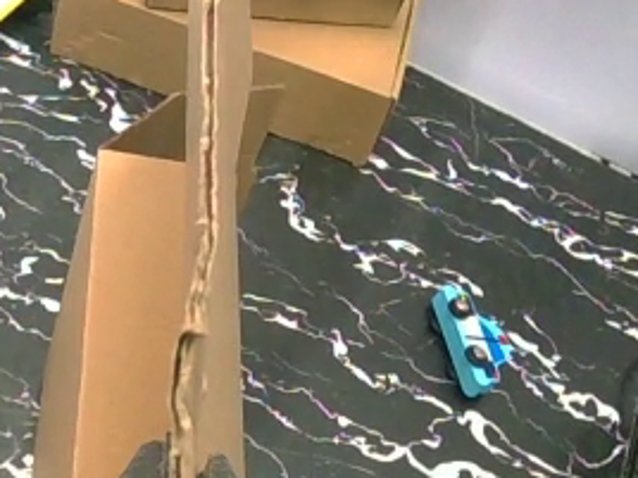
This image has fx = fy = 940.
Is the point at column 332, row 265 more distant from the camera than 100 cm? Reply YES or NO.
NO.
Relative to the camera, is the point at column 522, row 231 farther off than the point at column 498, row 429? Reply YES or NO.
YES.
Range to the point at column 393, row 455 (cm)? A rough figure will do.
57 cm.
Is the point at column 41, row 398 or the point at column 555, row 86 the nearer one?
The point at column 41, row 398.
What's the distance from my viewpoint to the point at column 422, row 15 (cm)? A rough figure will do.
88 cm.
